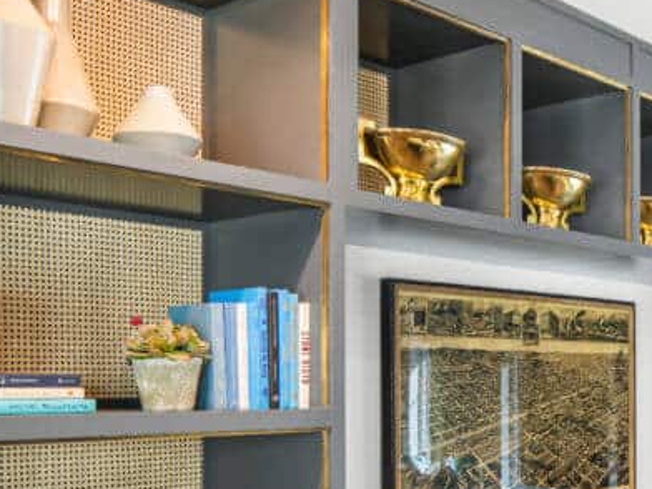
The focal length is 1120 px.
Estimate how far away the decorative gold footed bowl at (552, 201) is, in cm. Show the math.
Opposite edges: (521, 183), (591, 183)
True size ~ 17.9 cm
Apparent size = 591 - 521 = 70 px
Depth = focal length * true size / apparent size = 1120 * 17.9 / 70 = 286.4 cm
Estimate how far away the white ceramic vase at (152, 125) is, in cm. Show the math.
Opposite edges: (112, 138), (202, 138)
True size ~ 15.2 cm
Apparent size = 202 - 112 = 90 px
Depth = focal length * true size / apparent size = 1120 * 15.2 / 90 = 189.2 cm
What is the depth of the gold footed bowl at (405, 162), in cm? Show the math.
Opposite edges: (358, 157), (464, 173)
True size ~ 24.1 cm
Apparent size = sqrt((464 - 358)**2 + (173 - 157)**2) = 107 px
Depth = focal length * true size / apparent size = 1120 * 24.1 / 107 = 252.3 cm
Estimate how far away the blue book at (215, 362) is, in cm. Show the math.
Opposite edges: (195, 302), (205, 409)
True size ~ 19.3 cm
Apparent size = sqrt((205 - 195)**2 + (409 - 302)**2) = 107 px
Depth = focal length * true size / apparent size = 1120 * 19.3 / 107 = 202.0 cm
